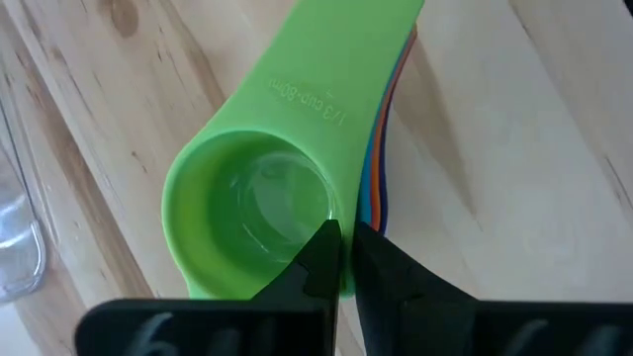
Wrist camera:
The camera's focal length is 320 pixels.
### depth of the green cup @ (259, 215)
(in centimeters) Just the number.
13.3

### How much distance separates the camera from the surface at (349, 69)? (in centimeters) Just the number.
9.9

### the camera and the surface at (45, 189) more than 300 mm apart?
No.

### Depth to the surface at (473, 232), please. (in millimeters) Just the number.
182

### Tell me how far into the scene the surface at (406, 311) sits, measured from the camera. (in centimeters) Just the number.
5.7

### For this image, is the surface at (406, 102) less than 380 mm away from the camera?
Yes.

